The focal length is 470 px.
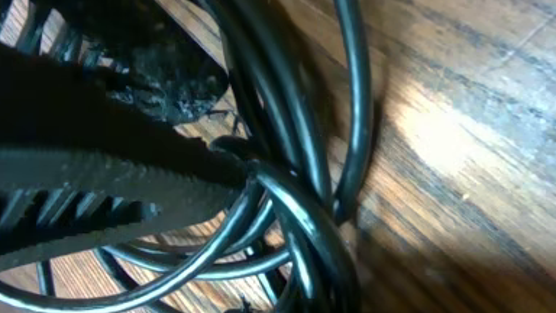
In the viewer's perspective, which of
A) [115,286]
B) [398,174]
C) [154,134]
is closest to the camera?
[154,134]

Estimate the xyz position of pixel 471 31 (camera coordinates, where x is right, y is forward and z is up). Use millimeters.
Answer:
(30, 71, 19)

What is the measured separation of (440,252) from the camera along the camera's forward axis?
0.268 feet

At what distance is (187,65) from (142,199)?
0.031 metres

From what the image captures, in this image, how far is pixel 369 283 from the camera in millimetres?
94

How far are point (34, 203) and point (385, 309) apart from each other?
65 millimetres

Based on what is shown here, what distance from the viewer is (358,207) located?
0.303 feet

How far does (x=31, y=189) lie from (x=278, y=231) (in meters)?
0.060

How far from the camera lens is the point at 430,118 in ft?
0.257

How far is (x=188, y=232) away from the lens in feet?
0.435

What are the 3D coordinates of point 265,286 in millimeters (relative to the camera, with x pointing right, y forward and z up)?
(-3, 111, -31)

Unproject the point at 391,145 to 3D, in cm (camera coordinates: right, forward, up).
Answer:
(2.1, 8.4, 0.2)

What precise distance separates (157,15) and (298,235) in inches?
1.78

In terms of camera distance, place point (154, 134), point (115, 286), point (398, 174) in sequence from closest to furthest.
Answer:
point (154, 134) → point (398, 174) → point (115, 286)

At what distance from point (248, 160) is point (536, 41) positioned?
50 millimetres

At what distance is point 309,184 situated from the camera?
0.283ft

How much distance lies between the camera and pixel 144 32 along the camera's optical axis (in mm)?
80

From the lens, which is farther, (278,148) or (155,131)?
(278,148)

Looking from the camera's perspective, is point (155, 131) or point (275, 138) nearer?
point (155, 131)

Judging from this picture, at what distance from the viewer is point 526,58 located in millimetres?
66

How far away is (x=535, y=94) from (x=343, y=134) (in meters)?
0.035

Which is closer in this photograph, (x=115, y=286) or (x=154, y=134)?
(x=154, y=134)

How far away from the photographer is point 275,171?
8.4cm
